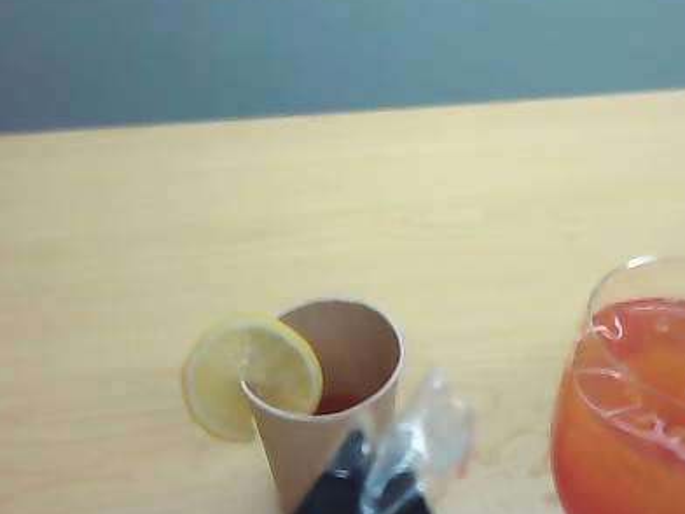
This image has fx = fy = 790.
Is the beige paper cup within a radius of 53 cm around the gripper fingertips? Return a boolean. -> True
From the fingertips, how far forward (along the gripper axis) is the lemon slice, in cm? -> 19.9 cm
Lateral shift needed to align the end effector with the lemon slice, in cm? -> Left by 7.8 cm
